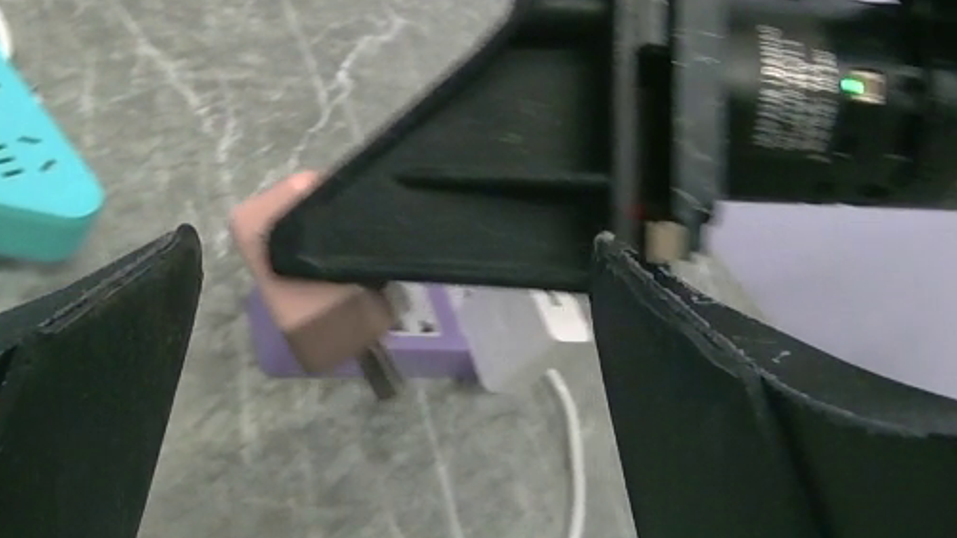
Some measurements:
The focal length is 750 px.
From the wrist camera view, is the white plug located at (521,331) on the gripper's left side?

No

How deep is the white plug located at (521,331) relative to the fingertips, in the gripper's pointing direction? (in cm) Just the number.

9.7

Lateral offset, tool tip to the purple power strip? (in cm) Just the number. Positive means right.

1.0

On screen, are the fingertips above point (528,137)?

No

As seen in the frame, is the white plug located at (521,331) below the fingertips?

Yes

